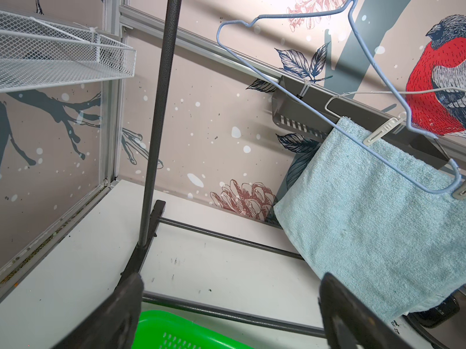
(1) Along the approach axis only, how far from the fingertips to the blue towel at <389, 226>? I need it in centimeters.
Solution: 22.7
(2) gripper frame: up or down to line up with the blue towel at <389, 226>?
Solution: down
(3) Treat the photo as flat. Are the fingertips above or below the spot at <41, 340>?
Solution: above
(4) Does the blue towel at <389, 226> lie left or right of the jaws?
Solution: right
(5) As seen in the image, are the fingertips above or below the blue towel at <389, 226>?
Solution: below
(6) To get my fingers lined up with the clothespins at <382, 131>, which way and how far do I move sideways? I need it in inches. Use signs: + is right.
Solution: 10.4
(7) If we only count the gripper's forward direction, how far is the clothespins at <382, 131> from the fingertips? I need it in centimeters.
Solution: 26.9
